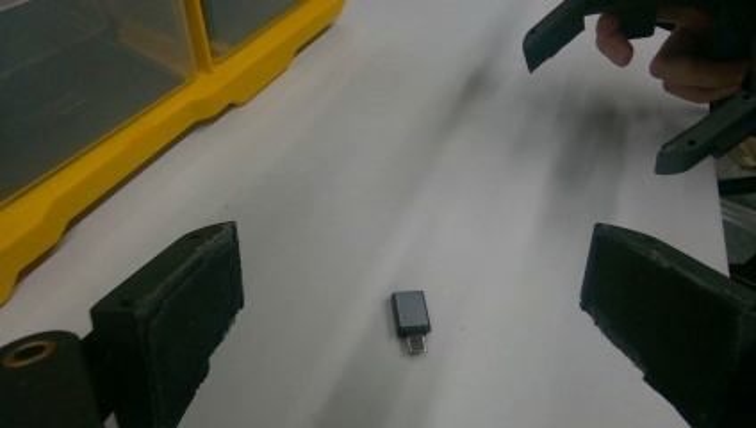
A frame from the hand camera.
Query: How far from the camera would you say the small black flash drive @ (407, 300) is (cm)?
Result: 17.1 centimetres, roughly.
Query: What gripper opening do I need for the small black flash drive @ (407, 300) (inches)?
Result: 0.6 inches, roughly.
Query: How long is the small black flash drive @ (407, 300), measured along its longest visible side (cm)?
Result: My estimate is 2.6 centimetres.
